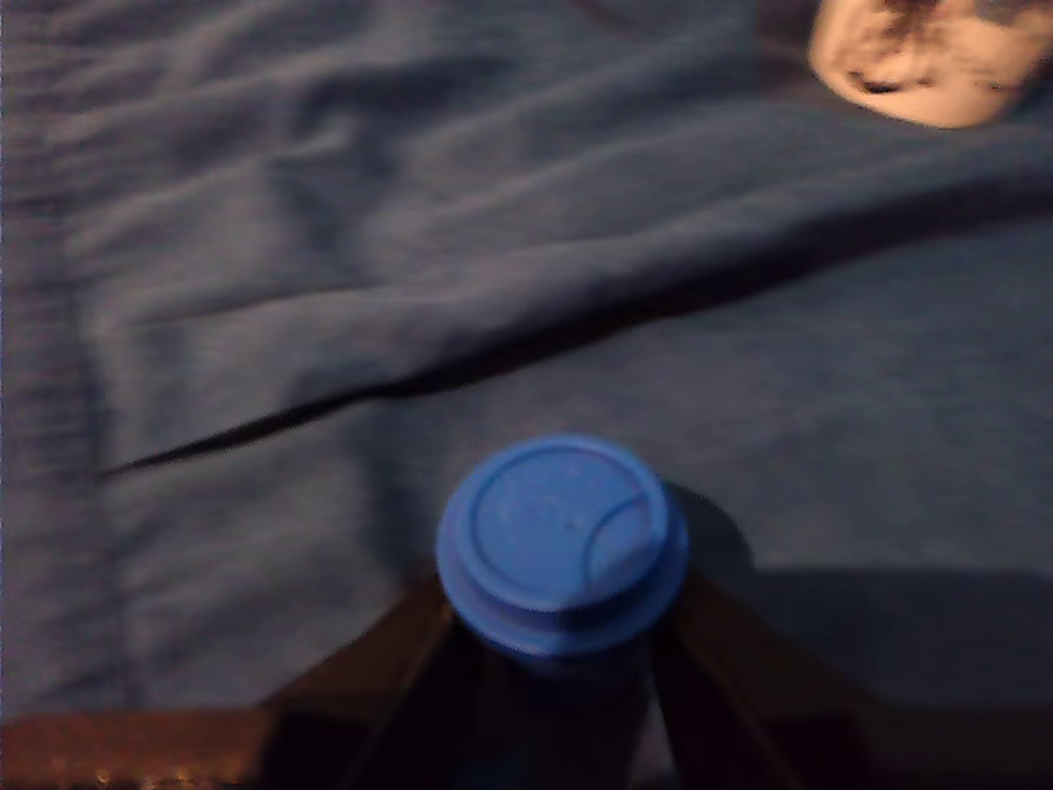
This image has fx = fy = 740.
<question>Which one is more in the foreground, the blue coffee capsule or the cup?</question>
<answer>The blue coffee capsule.</answer>
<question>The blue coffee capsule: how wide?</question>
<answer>3.2 centimeters.</answer>
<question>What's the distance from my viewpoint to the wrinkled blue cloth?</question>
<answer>16.7 centimeters.</answer>
